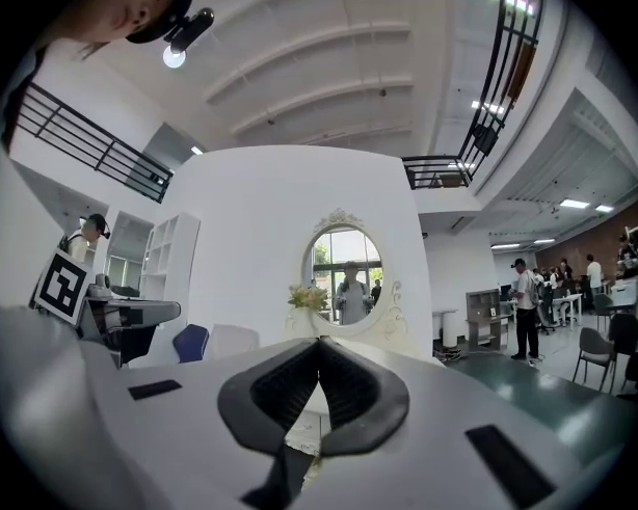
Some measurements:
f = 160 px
As the crow flies, the surface at (x=196, y=293) to the surface at (x=192, y=250) is 0.45 m.
As the crow flies, the surface at (x=342, y=177) to the surface at (x=455, y=236) is 3.61 m.
As the crow flies, the surface at (x=353, y=140) to the surface at (x=175, y=263) is 5.37 m.
Ranking the surface at (x=342, y=177) and the surface at (x=455, y=236) by depth, the farther comes out as the surface at (x=455, y=236).
The surface at (x=196, y=293) sits 1.19 m from the camera.
The camera sees the surface at (x=175, y=263) at a depth of 1.16 m.
